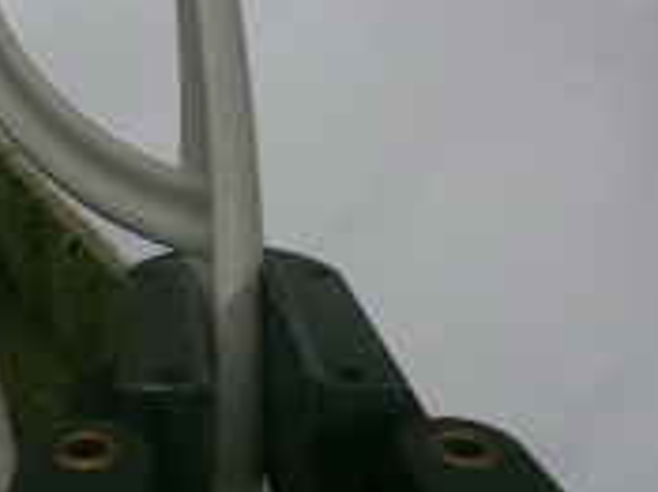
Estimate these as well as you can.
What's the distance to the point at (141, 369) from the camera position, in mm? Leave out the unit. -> 70
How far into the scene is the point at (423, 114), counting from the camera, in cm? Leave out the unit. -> 41.6
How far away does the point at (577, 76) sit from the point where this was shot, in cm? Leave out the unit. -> 45.2
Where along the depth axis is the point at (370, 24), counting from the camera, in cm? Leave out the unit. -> 43.5
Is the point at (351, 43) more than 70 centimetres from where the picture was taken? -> nope
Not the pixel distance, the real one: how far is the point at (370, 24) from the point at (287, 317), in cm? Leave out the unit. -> 37.5
